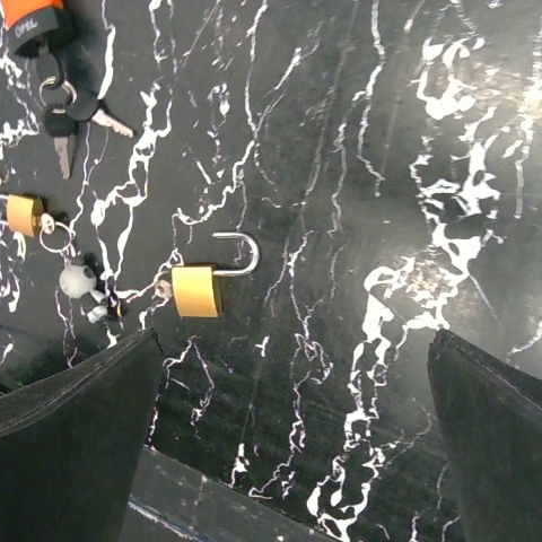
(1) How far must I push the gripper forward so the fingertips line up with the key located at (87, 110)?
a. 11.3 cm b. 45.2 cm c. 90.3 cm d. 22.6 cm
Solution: d. 22.6 cm
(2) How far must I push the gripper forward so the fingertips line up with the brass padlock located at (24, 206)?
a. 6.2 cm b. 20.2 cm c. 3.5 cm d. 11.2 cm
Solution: b. 20.2 cm
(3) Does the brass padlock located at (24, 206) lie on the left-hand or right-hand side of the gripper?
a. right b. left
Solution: b. left
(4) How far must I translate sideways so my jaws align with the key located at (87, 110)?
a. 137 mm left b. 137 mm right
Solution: a. 137 mm left
